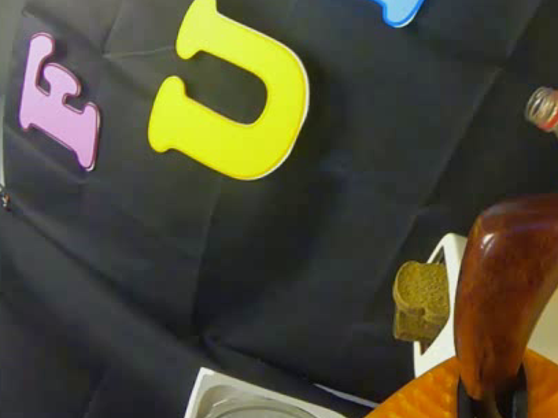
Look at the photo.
Relative to the camera, the wooden spoon at (x=512, y=284) sits at a depth of 8.4 cm.
The distance between the lens and pixel (x=215, y=18) is 75.8 cm.
The estimated distance from pixel (x=188, y=191) to the wooden spoon at (x=512, y=284) is 91.9 cm.
The direct distance between pixel (x=523, y=122) and pixel (x=163, y=144) works out to 71.0 cm.
Pixel (x=464, y=310) is at a depth of 9.6 cm.
Pixel (x=344, y=291) lies at roughly 98.8 cm from the camera.
Of pixel (x=188, y=191) and pixel (x=431, y=80), the shallower in depth is pixel (x=431, y=80).
Along the depth axis, pixel (x=163, y=144) lies beyond pixel (x=523, y=122) by 26.0 cm.
